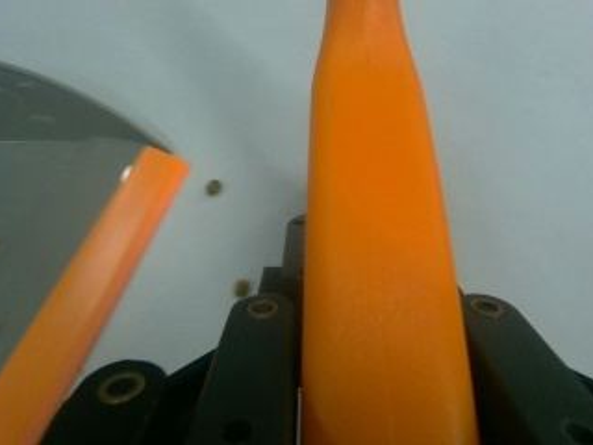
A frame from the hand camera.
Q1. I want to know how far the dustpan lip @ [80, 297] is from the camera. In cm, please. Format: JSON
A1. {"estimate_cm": 12.8}

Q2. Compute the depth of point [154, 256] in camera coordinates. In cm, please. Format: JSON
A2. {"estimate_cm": 13.5}

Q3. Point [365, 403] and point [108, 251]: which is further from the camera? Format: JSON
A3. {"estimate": "point [108, 251]"}

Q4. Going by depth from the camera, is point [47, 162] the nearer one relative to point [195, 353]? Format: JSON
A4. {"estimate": false}

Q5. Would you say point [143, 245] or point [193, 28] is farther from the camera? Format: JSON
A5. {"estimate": "point [193, 28]"}

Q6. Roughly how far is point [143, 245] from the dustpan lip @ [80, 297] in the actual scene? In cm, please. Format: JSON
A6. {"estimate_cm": 2.4}

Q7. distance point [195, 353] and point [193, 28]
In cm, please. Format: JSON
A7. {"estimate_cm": 14.0}

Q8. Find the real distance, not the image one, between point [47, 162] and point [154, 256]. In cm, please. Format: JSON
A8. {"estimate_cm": 5.9}

